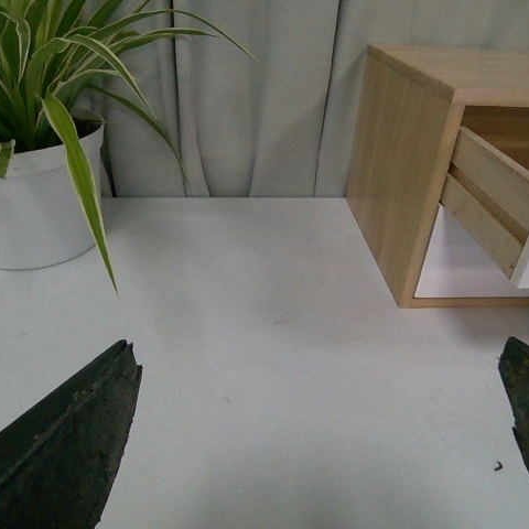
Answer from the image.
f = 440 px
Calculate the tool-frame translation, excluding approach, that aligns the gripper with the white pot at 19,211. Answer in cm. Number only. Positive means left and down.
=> (25, 9)
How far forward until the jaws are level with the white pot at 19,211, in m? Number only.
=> 0.31
